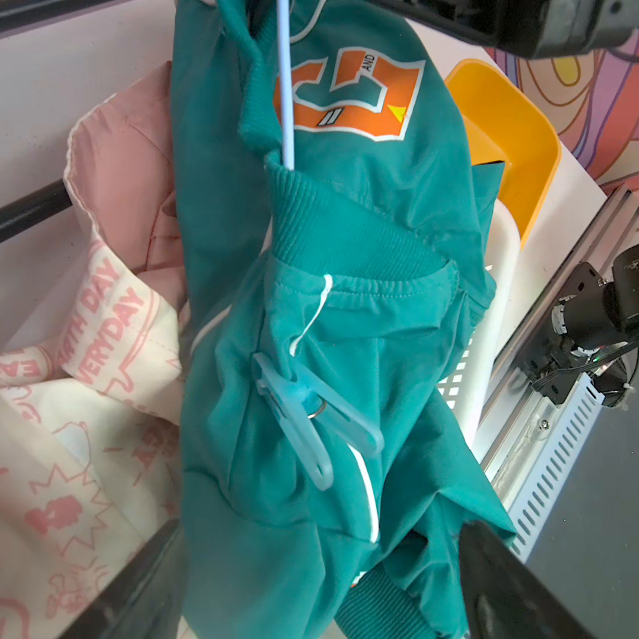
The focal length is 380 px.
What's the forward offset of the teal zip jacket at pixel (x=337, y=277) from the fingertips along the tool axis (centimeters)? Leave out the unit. 7
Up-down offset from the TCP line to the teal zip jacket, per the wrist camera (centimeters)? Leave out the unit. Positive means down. -4
